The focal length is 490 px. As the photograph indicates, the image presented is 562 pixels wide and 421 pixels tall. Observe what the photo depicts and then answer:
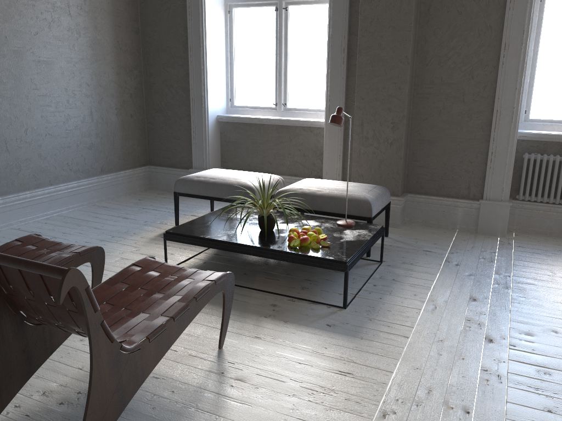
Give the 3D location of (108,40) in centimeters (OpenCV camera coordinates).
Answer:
(-198, -174, 498)

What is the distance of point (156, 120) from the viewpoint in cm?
556

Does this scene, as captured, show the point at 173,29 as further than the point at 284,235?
Yes

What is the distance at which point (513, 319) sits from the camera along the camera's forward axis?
2771mm

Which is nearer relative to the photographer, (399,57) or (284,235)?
(284,235)

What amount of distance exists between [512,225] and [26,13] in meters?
4.66

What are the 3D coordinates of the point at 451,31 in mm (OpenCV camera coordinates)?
(1270, -1517, 4115)

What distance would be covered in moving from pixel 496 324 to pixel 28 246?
2.65 meters

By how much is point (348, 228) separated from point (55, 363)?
1.96 m

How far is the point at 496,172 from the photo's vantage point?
4.20 m

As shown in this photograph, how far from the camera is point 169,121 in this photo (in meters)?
5.49

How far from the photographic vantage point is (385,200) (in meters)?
3.95

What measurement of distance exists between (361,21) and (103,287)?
3.13 metres

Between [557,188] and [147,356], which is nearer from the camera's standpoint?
[147,356]

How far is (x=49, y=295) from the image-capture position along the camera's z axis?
1.70m

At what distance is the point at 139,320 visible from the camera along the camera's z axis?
2.01m

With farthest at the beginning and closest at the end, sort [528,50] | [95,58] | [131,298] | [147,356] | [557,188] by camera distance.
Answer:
1. [95,58]
2. [557,188]
3. [528,50]
4. [131,298]
5. [147,356]

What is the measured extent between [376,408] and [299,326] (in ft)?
2.45

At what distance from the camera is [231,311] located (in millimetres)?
2797

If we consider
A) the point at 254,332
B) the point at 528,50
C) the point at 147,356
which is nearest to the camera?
the point at 147,356

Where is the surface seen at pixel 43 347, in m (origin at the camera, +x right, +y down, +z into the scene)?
(-1.07, 0.57, 2.02)

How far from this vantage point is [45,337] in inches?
79.6

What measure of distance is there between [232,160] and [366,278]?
2.74m
